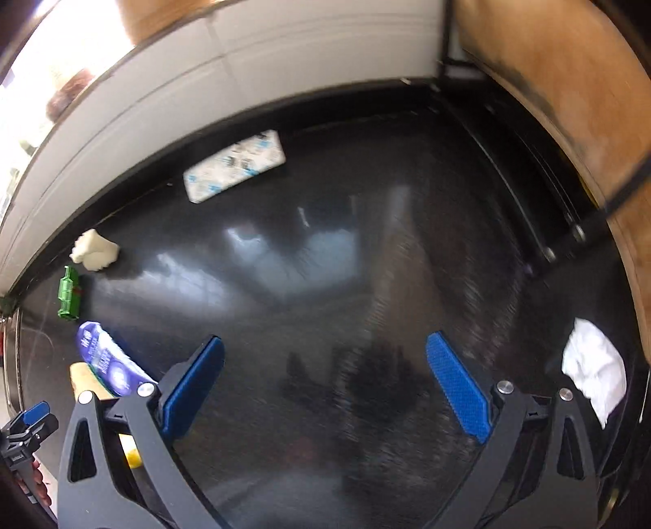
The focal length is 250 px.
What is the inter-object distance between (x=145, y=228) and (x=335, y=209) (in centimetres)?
22.2

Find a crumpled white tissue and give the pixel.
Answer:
[594, 366]

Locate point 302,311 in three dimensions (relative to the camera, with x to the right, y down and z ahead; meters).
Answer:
(-0.017, 0.032, 0.175)

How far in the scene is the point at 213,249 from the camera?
20.7 cm

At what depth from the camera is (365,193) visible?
20.6 centimetres

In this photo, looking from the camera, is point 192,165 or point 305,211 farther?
point 192,165

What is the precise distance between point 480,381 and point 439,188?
6.96 inches

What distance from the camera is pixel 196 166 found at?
22.6 centimetres

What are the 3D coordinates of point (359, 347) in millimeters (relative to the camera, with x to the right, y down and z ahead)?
(23, 54, 161)

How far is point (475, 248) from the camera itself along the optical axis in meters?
0.175

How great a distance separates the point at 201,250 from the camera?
0.209m

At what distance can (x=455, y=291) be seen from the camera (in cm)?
16.5

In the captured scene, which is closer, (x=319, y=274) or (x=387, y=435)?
(x=387, y=435)

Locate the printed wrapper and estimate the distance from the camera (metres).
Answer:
[234, 165], 0.221 metres

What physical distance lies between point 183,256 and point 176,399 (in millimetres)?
178

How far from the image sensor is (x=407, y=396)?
14.3cm

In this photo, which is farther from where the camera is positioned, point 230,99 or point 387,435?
point 230,99

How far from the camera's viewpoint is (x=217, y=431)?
0.482 feet

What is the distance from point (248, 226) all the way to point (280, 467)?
19.7 centimetres
